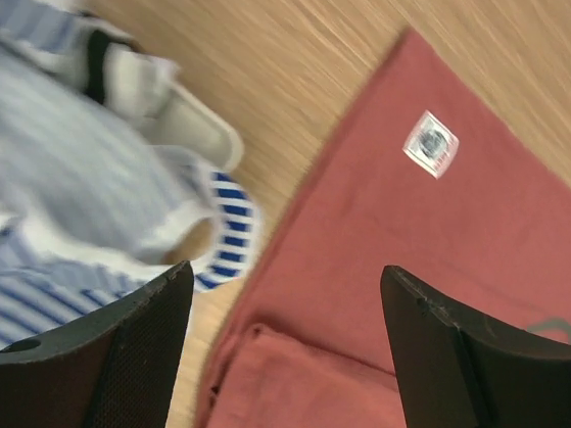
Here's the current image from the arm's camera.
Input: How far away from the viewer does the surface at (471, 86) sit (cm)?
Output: 34 cm
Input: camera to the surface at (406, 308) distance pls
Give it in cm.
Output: 12 cm
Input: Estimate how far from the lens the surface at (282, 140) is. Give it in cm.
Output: 30 cm
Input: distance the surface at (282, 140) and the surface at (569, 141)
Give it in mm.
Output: 286 mm
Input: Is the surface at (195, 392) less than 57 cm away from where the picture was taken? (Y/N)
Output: Y
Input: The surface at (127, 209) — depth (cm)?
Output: 19 cm
